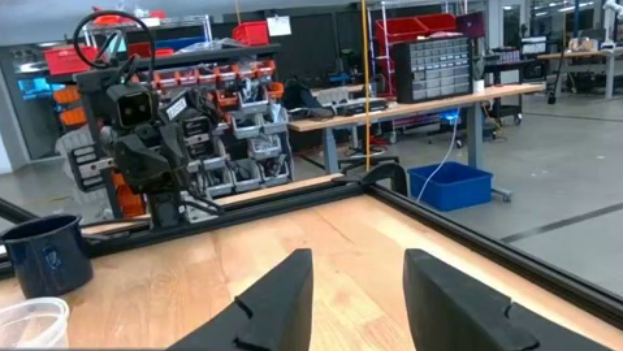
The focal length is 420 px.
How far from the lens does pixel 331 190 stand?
806mm

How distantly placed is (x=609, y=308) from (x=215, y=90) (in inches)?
86.62

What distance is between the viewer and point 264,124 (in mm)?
2369

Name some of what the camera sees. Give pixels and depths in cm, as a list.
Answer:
- black mug (46, 255): 53.7 cm

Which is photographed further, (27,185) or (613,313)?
(27,185)

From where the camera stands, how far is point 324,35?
4.730 metres

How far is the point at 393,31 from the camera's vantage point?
4.291 m

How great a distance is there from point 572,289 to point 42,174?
5.547 metres

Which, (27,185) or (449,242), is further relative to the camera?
(27,185)

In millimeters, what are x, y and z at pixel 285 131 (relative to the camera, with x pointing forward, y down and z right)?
(2538, -257, -155)

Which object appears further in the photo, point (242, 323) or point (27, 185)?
point (27, 185)

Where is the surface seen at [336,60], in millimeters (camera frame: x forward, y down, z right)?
(4755, -1275, 275)

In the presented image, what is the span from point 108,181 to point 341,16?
15.102 feet

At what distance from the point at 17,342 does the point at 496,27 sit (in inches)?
241.96

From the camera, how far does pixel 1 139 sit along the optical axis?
197.35 inches

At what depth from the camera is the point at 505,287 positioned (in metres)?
0.438

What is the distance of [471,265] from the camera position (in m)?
0.494

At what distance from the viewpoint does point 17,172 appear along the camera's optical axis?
17.082 feet
